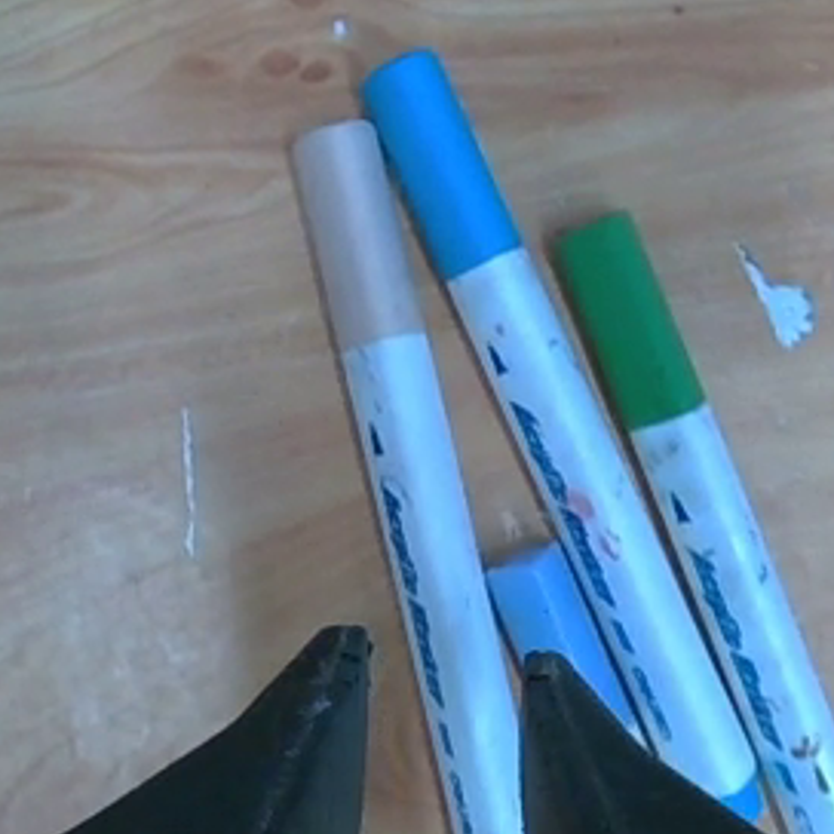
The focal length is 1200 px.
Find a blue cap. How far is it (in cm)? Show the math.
Pixel: (433, 130)
Opposite edges: (394, 58), (480, 264)
Span in the image = √((480 − 394)² + (264 − 58)²) = 223 px
Actual span ≈ 3.1 cm
Distance = focal length × actual span ÷ span in the image = 1200 × 3.1 ÷ 223 = 16.7 cm
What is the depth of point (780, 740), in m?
0.181
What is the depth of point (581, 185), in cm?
17.9
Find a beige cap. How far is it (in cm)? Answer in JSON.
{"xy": [344, 213], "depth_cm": 16.8}
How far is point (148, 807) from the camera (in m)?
0.091
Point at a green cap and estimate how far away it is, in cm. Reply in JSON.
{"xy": [623, 314], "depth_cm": 17.3}
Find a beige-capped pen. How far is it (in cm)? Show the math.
Pixel: (443, 605)
Opposite edges: (383, 549), (473, 527)
Span in the image = √((473 − 383)² + (549 − 527)²) = 93 px
Actual span ≈ 1.3 cm
Distance = focal length × actual span ÷ span in the image = 1200 × 1.3 ÷ 93 = 16.8 cm
